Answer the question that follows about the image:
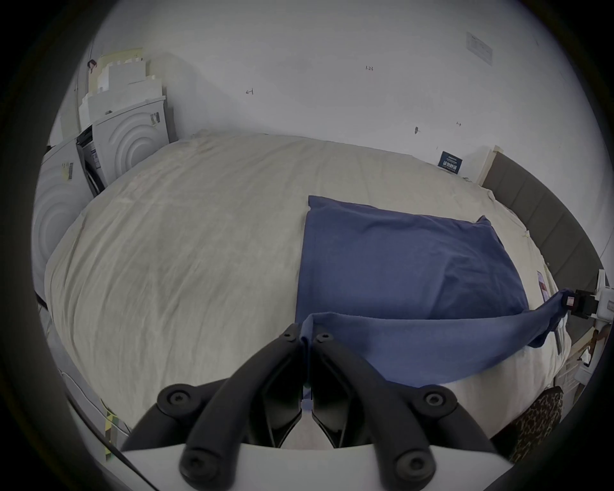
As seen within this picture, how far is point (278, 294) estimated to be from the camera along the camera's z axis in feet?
0.755

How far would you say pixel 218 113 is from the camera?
84.7 centimetres

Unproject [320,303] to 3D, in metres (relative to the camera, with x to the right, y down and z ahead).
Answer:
(0.017, 0.074, 0.225)

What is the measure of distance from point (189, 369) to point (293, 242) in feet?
0.779

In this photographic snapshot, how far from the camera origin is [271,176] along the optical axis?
0.451 metres

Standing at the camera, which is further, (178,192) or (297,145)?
(297,145)

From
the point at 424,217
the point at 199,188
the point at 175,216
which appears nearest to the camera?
the point at 175,216

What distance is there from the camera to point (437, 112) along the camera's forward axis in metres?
0.666

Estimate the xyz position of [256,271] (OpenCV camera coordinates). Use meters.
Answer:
(-0.073, 0.037, 0.250)

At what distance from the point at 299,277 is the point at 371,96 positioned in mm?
1021

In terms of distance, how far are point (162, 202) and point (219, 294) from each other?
1.057 feet

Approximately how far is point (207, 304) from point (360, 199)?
1.236 feet

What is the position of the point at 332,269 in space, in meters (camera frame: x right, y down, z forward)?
(0.037, 0.035, 0.264)

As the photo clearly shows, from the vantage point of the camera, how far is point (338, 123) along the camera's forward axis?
851 mm

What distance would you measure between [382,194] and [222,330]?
18.37 inches

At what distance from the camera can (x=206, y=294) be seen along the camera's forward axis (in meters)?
0.216

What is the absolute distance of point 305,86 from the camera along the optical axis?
72.2cm

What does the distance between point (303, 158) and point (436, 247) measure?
48.5 cm

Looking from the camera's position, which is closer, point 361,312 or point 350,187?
point 361,312

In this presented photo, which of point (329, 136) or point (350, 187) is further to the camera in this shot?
point (329, 136)

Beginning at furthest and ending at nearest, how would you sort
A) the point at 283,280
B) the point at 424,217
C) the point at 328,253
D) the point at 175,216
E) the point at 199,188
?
1. the point at 199,188
2. the point at 424,217
3. the point at 175,216
4. the point at 328,253
5. the point at 283,280

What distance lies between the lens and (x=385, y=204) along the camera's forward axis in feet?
1.346

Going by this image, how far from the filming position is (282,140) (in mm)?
769
